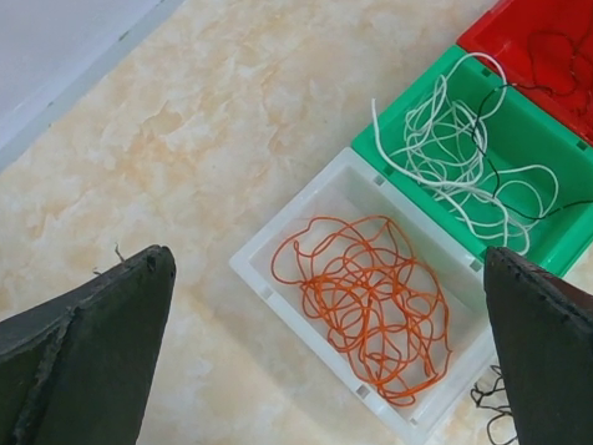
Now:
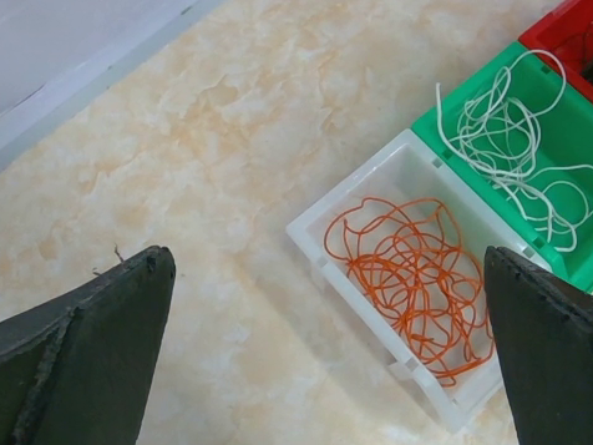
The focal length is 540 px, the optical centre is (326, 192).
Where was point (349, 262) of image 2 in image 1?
[303, 284]
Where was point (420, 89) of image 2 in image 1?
[365, 96]
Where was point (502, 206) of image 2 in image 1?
[446, 219]
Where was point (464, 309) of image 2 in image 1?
[421, 323]
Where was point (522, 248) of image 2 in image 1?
[472, 259]
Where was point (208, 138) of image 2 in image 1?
[155, 170]
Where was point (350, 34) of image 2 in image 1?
[291, 46]
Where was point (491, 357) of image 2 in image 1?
[447, 371]
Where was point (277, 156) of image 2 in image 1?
[225, 181]
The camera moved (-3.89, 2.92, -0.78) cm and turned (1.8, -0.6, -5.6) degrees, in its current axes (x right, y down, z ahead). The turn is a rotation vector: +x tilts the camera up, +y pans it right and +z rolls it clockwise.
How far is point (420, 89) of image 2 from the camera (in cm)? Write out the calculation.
In image 1: (365, 96)
Lens distortion: small
Without the rotation = (365, 96) rotated by (-1.8, 0.6, 5.6) degrees = (379, 118)
Disparity in x = 379 − 420 = -41 px
Pixels from centre = 379 − 326 = 53 px
Depth = (focal length × move right − pixels from centre × move ahead) ÷ disparity = (540 × (-3.89) − 53 × (-0.78)) ÷ (-41) = (-2100.6 − (-41.34)) ÷ (-41) = -2059.26 ÷ (-41) = 50.2 cm
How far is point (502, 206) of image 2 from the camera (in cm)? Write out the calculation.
In image 1: (446, 219)
Lens distortion: small
Without the rotation = (446, 219) rotated by (-1.8, 0.6, 5.6) degrees = (448, 248)
Disparity in x = 448 − 502 = -54 px
Pixels from centre = 448 − 326 = 122 px
Depth = (focal length × move right − pixels from centre × move ahead) ÷ disparity = (540 × (-3.89) − 122 × (-0.78)) ÷ (-54) = (-2100.6 − (-95.16)) ÷ (-54) = -2005.44 ÷ (-54) = 37.1 cm
